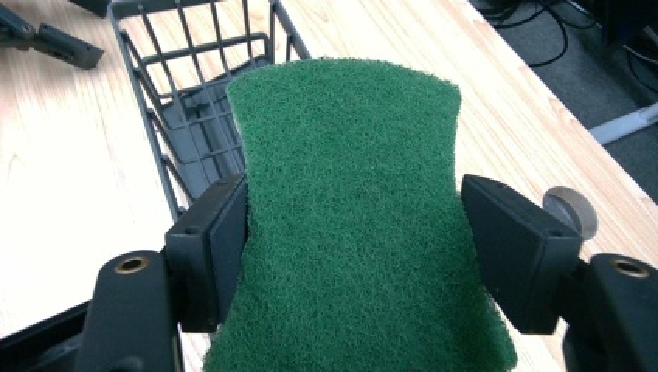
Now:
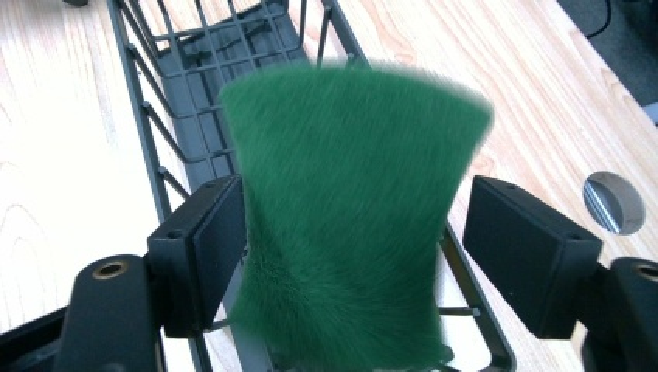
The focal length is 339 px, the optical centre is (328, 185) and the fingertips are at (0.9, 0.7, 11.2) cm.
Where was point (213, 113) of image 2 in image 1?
[213, 158]
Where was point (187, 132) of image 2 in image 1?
[191, 176]
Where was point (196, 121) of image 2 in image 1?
[199, 165]
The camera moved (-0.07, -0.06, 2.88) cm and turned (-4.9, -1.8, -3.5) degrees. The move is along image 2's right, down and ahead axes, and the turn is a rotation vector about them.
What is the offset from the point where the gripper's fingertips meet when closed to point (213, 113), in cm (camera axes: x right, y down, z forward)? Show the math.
Match in image 1: (213, 158)
Lens distortion: small
Without the rotation = (213, 158) rotated by (4.9, 1.8, 3.5) degrees = (226, 122)
Disparity in x = 226 - 213 = 13 px
Pixels from centre = 226 - 328 = -102 px
Depth = (focal length * move right - pixels from centre * move ahead) / disparity = (339 * (-0.07) - (-102) * 2.88) / 13 = (-23.73 - (-293.76)) / 13 = 270.03 / 13 = 20.8 cm
Right of the camera = (x - centre x) * depth / focal length = (213 - 328) * 20.8 / 339 = -7.1 cm
Down from the camera = (y - centre y) * depth / focal length = (113 - 185) * 20.8 / 339 = -4.4 cm
Offset = (right, down, depth) - fingertips = (-7.1, -4.4, 20.8) - (0.9, 0.7, 11.2) = (-8.0, -5.1, 9.6) cm
Is that point where the fingertips would close? no
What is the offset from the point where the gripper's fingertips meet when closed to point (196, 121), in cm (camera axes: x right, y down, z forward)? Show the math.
Match in image 1: (199, 165)
Lens distortion: small, but the point shifts too little to triangulate reliably
Estimated depth ≈ 20.9 cm
Right of the camera = (x - centre x) * depth / focal length = (196 - 328) * 20.9 / 339 = -8.1 cm
Down from the camera = (y - centre y) * depth / focal length = (121 - 185) * 20.9 / 339 = -3.9 cm
Offset = (right, down, depth) - fingertips = (-8.1, -3.9, 20.9) - (0.9, 0.7, 11.2) = (-9.0, -4.6, 9.7) cm
Is that point where the fingertips would close? no
